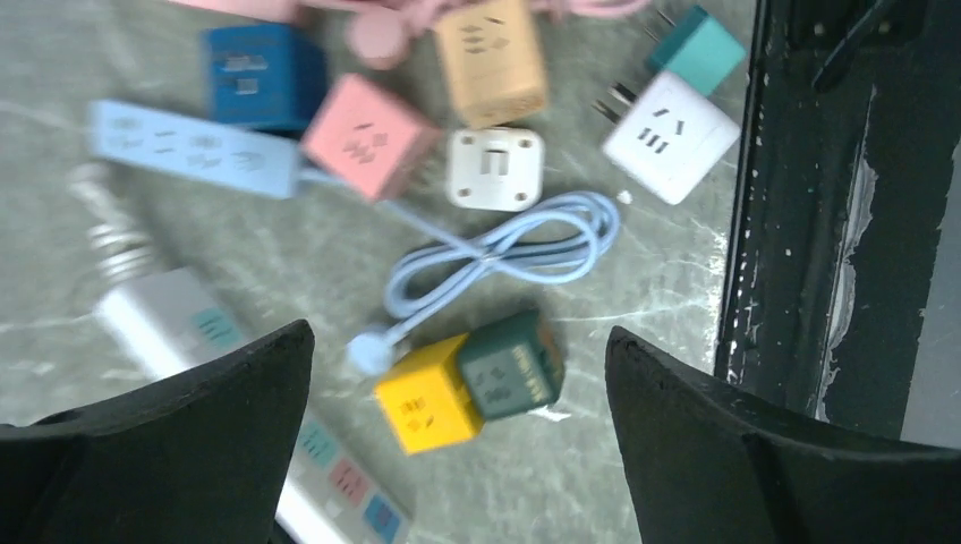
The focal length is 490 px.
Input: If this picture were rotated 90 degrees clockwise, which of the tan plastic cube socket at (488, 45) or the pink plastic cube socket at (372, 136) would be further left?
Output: the pink plastic cube socket
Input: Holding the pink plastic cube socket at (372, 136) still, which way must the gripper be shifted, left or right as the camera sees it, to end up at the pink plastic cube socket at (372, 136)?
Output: left
